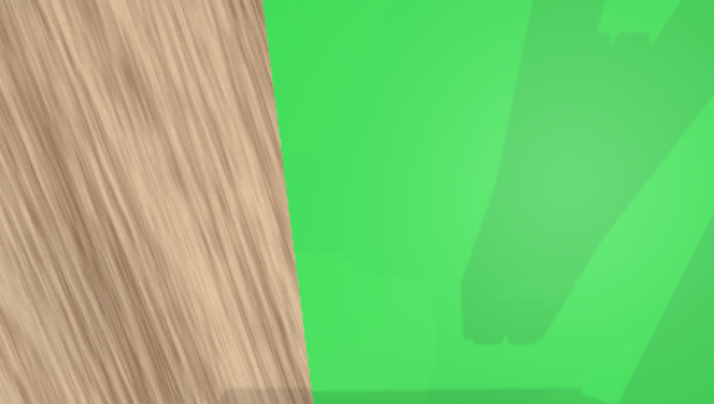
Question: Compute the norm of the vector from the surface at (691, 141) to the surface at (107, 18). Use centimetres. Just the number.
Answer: 12.6

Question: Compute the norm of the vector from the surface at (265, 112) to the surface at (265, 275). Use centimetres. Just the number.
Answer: 3.5

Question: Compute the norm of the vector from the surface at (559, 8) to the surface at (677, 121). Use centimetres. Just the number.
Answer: 3.5

